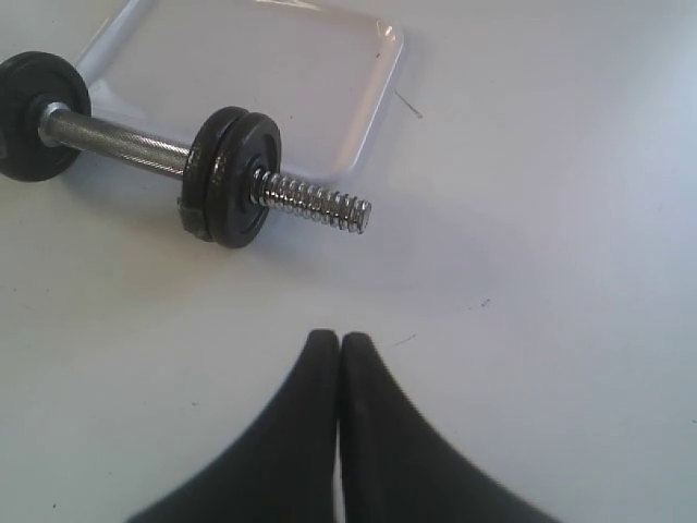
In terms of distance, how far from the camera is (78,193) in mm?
452

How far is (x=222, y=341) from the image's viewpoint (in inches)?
14.97

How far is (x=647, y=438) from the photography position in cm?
33.7

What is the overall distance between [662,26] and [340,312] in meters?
0.43

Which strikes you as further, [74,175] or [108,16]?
[108,16]

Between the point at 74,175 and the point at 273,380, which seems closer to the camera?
the point at 273,380

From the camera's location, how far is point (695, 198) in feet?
1.39

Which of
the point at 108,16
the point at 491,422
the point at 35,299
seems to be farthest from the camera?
the point at 108,16

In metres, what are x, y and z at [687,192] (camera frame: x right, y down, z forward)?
(0.269, -0.035, 0.428)

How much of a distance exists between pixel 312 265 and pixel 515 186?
0.18m

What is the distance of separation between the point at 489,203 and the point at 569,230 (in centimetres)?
6.3

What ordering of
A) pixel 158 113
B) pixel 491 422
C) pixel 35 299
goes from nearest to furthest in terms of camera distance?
1. pixel 491 422
2. pixel 35 299
3. pixel 158 113

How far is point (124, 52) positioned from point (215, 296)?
293 millimetres

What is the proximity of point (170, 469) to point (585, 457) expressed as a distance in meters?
0.26

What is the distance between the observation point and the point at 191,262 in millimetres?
414

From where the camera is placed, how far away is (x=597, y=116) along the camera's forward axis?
1.548 feet

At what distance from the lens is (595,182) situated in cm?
43.7

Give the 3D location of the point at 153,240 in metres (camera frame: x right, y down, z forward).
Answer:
(-0.153, 0.003, 0.426)

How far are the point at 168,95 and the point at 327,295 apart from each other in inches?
10.12

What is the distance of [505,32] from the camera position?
53.1 centimetres

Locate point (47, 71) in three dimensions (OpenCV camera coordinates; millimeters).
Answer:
(-230, -127, 417)

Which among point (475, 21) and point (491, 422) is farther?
point (475, 21)

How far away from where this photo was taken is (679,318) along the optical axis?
0.38 meters
